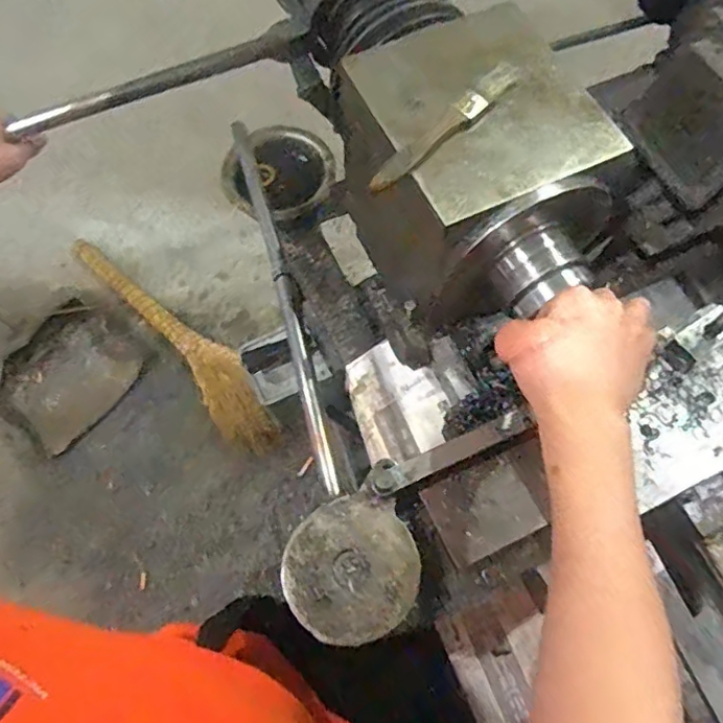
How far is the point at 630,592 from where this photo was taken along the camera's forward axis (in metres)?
0.30

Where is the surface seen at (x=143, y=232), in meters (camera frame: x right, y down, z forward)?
(-0.584, -0.346, 1.652)

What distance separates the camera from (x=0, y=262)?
61.89 inches

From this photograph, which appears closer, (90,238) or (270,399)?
(270,399)

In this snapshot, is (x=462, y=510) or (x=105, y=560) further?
(x=105, y=560)

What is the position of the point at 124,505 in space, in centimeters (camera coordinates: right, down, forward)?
(-52.0, 31.6, 135.4)

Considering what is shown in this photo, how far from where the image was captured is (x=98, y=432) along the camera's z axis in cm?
142.0

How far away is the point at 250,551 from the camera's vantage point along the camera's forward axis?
129.9cm

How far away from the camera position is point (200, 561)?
51.12 inches

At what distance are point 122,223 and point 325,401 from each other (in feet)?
3.74

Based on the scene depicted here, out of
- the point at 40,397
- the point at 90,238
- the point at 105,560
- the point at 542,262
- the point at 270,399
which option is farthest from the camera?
the point at 90,238

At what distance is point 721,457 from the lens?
0.45 m

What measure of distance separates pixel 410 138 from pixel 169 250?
1.30 m

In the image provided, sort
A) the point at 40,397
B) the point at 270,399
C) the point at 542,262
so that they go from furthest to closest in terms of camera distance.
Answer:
the point at 40,397 → the point at 270,399 → the point at 542,262

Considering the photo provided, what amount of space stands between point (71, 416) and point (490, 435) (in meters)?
1.22

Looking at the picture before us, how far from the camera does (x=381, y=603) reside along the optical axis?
0.44m

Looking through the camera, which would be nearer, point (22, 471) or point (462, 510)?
point (462, 510)

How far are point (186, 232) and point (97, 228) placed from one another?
0.766ft

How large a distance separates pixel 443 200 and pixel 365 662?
19.38 inches

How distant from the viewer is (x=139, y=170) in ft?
5.47

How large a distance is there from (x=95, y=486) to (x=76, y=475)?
5.2 cm

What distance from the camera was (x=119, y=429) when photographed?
4.654ft

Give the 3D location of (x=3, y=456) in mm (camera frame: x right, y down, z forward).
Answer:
(-792, 209, 1364)
